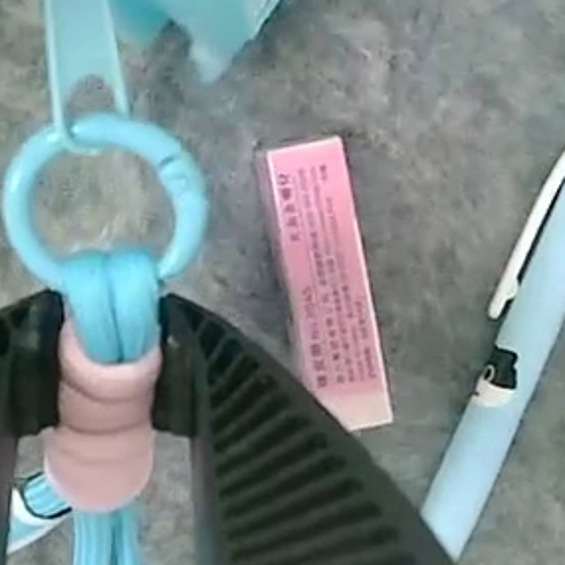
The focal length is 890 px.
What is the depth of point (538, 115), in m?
0.19
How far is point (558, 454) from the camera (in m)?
0.20
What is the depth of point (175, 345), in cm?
12.3
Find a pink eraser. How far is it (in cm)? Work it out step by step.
Position in the image: (314, 228)
Edge pixels: (287, 294), (367, 279)
Size in the image = √((367 − 287)² + (294 − 279)²) = 81 px
True size ≈ 1.6 cm
Depth = focal length × true size / size in the image = 890 × 1.6 / 81 = 17.6 cm
